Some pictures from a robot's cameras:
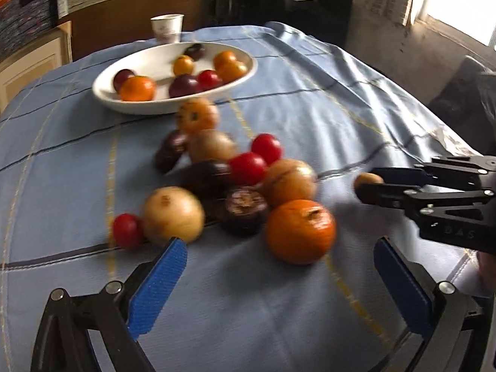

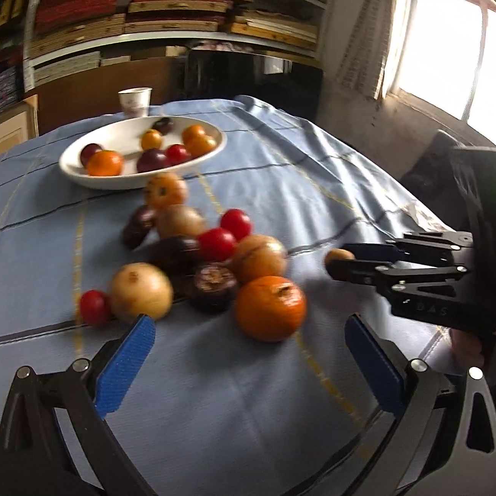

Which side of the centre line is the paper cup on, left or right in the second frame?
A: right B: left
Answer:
B: left
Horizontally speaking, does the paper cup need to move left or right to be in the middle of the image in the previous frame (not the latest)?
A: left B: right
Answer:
B: right
